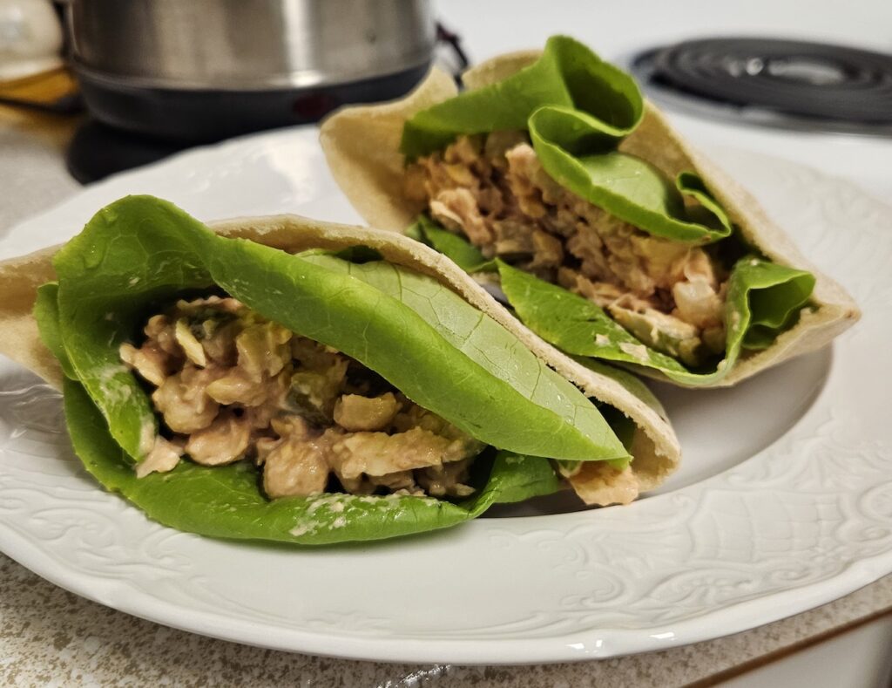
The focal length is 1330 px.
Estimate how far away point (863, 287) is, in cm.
38.2
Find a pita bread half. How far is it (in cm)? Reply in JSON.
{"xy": [655, 140], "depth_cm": 35.4}
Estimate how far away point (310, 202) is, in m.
0.440
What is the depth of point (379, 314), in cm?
26.6
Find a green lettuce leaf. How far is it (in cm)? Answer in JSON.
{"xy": [320, 312], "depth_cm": 26.9}
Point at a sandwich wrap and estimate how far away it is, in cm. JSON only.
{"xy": [601, 180], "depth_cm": 34.3}
